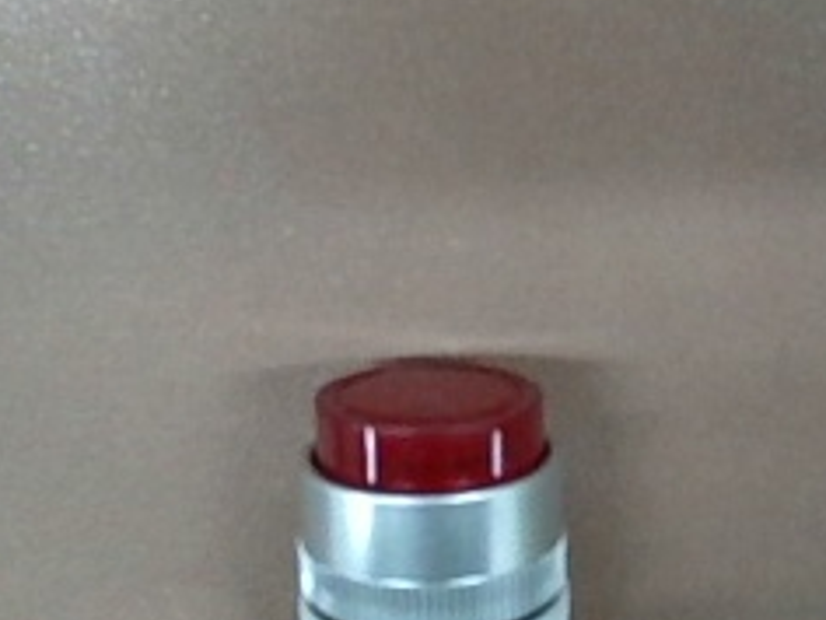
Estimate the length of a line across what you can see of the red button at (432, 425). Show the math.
Real size ~ 2.3 cm
Edge pixels: (316, 425), (544, 425)
Size in the image = 544 - 316 = 228 px
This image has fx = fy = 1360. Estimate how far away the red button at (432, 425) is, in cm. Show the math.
Distance from the camera = focal length * real size / size in the image = 1360 * 2.3 / 228 = 13.7 cm
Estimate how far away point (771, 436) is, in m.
0.156
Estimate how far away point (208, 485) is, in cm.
15.7
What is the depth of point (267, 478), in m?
0.157
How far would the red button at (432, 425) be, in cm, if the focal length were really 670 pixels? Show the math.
Distance from the camera = focal length * real size / size in the image = 670 * 2.3 / 228 = 6.8 cm
